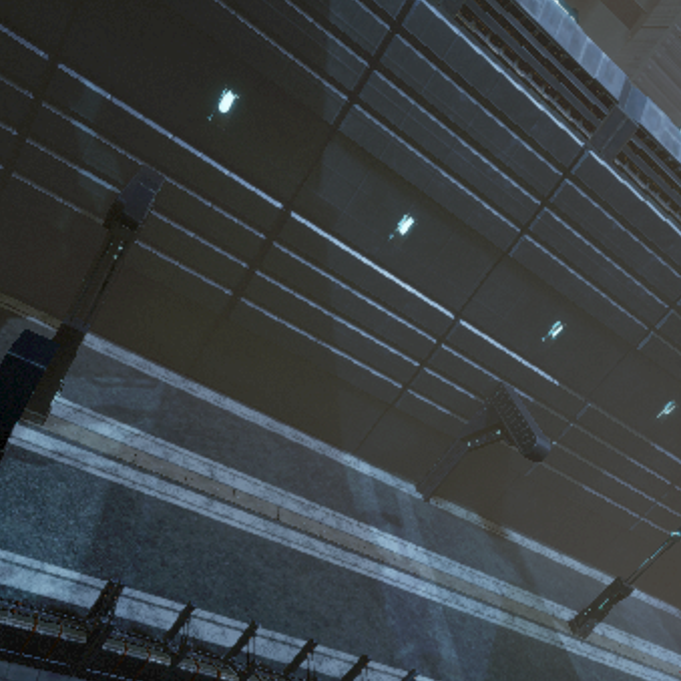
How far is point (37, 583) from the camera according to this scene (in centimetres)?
1121

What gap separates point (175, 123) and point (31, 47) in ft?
10.5

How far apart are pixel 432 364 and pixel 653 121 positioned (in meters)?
9.59

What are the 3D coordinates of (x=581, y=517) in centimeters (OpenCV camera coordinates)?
(970, 713, 2409)

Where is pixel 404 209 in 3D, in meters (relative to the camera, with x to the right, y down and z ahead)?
(1.92, -3.53, 18.56)

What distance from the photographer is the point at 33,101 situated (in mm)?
16801

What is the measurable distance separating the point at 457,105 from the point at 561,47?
3241 mm

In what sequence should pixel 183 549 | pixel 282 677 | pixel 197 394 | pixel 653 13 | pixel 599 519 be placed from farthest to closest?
pixel 653 13, pixel 599 519, pixel 197 394, pixel 183 549, pixel 282 677

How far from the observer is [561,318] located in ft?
66.8

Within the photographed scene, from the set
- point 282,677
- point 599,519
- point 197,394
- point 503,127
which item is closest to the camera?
point 282,677

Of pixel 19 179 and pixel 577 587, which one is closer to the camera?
pixel 19 179

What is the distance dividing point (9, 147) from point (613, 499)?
22.3 m

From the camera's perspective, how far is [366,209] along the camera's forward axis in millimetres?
18469

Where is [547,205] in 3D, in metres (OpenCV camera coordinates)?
(6.14, -3.84, 18.83)

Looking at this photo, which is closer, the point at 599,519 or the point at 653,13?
the point at 599,519

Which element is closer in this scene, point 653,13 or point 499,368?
point 499,368

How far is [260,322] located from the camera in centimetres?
1933

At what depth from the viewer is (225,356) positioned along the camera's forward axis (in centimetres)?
1990

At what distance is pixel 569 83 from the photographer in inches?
708

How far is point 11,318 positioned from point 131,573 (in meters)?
8.35

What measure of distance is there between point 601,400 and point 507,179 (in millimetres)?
8809

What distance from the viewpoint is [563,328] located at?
20.3 metres

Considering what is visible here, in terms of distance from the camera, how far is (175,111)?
17.2m
